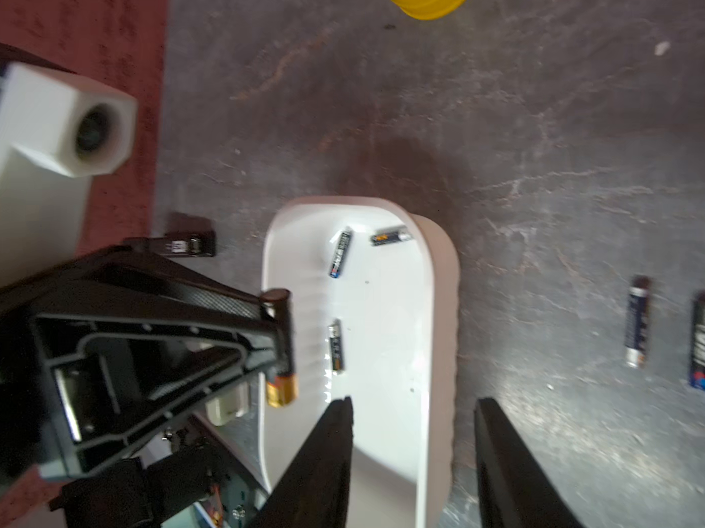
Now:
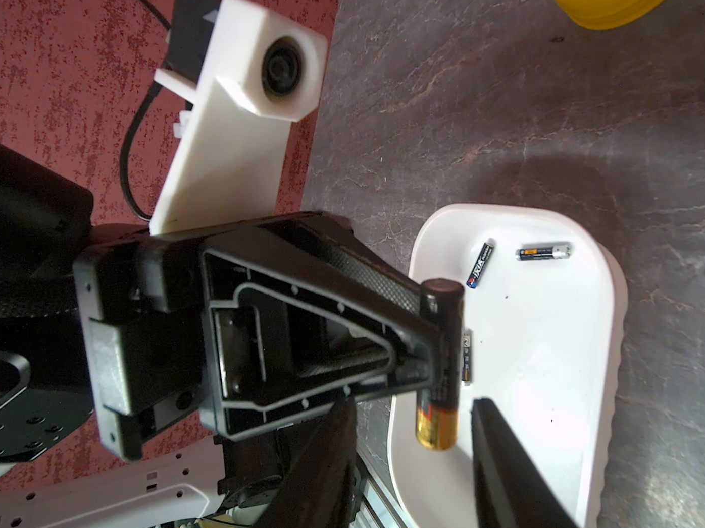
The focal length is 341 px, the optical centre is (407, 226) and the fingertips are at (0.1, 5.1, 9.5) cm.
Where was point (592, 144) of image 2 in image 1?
[425, 130]
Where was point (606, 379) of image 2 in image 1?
[435, 343]
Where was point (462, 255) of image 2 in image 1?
[322, 246]
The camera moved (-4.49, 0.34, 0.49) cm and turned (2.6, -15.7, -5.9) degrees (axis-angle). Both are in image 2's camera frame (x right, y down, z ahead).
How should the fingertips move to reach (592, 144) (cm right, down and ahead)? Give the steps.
In image 1: (425, 130)
Lens distortion: small
Without the rotation = (425, 130) rotated by (-2.6, 15.7, 5.9) degrees = (531, 149)
Parallax in x = 531 - 592 = -61 px
Pixels from centre = 531 - 407 = 124 px
Depth = (focal length * move right - pixels from centre * move ahead) / parallax = (341 * (-4.49) - 124 * 0.49) / (-61) = (-1531.09 - 60.76) / (-61) = -1591.85 / (-61) = 26.1 cm
Right of the camera: about 14.2 cm
Down from the camera: about -5.9 cm
From the fingertips = (right, down, depth) - fingertips = (14.2, -5.9, 26.1) - (0.1, 5.1, 9.5) = (14.1, -11.0, 16.6) cm
Between the fingers? no
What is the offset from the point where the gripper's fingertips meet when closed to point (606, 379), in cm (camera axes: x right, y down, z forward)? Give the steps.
In image 1: (435, 343)
Lens distortion: small
Without the rotation = (435, 343) rotated by (-2.6, 15.7, 5.9) degrees = (521, 376)
Parallax in x = 521 - 606 = -85 px
Pixels from centre = 521 - 407 = 114 px
Depth = (focal length * move right - pixels from centre * move ahead) / parallax = (341 * (-4.49) - 114 * 0.49) / (-85) = (-1531.09 - 55.86) / (-85) = -1586.95 / (-85) = 18.7 cm
Right of the camera: about 11.0 cm
Down from the camera: about 7.9 cm
From the fingertips = (right, down, depth) - fingertips = (11.0, 7.9, 18.7) - (0.1, 5.1, 9.5) = (10.9, 2.8, 9.2) cm
Between the fingers? no
